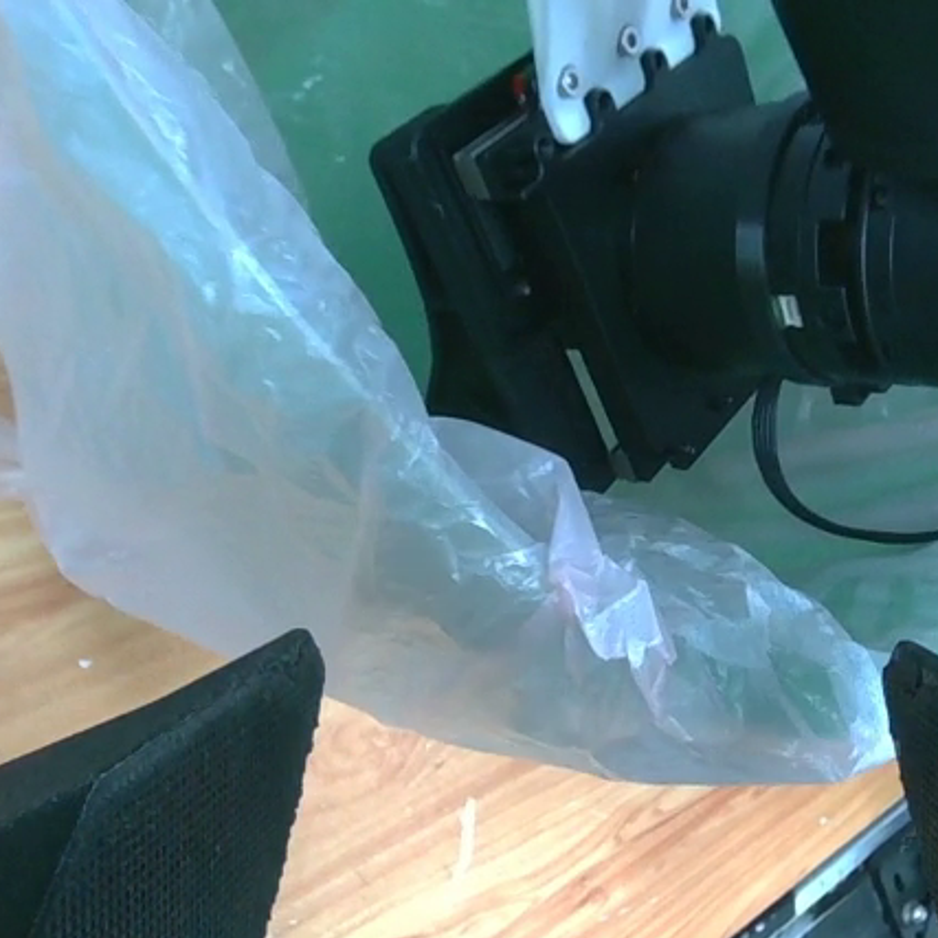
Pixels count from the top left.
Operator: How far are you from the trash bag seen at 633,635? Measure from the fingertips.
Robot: roughly 0.7 inches
